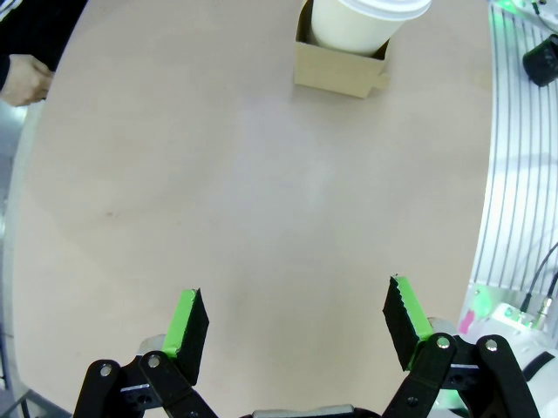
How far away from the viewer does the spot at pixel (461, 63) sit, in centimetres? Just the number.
32.9

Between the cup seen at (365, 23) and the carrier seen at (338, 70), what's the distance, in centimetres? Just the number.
9.4

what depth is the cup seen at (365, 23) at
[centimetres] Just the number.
18.6

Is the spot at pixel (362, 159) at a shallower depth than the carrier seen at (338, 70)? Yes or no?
no

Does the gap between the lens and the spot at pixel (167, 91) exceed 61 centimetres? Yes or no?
no

